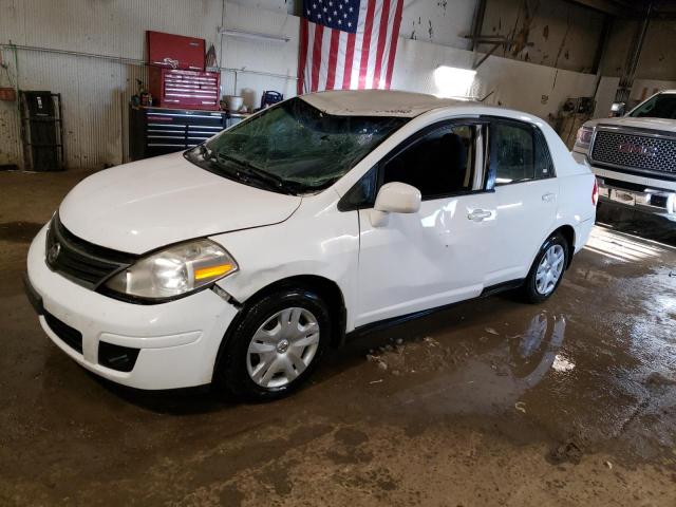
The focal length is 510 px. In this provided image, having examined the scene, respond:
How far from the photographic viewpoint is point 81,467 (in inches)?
80.1

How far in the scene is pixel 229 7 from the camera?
24.5 feet

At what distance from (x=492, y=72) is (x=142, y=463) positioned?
475 inches

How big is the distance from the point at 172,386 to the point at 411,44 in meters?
9.41

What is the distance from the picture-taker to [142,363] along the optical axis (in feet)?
6.86

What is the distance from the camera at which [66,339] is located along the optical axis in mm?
2225

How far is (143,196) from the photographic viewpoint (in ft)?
7.98

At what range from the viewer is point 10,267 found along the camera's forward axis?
3.72 meters

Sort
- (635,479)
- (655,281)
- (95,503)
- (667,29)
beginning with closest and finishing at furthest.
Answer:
(95,503), (635,479), (655,281), (667,29)

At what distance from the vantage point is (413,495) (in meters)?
2.12

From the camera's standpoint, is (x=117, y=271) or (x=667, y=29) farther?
(x=667, y=29)

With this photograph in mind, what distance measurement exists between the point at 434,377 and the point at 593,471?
0.92 meters

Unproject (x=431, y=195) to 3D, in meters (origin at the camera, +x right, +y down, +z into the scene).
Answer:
(0.53, -0.33, 2.89)

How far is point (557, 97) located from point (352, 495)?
14507 millimetres

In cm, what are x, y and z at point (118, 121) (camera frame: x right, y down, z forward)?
(-313, -188, 725)

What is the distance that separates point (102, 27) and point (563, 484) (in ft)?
23.6

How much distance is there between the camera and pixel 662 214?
20.4ft

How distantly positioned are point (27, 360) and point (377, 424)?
1.85 meters

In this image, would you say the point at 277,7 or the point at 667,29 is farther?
the point at 667,29

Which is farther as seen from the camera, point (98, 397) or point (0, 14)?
point (0, 14)

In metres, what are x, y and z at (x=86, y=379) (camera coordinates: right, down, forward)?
(-1.27, 0.64, 2.56)

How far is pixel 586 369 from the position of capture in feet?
11.0

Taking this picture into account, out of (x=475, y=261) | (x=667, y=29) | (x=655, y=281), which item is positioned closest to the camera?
(x=475, y=261)
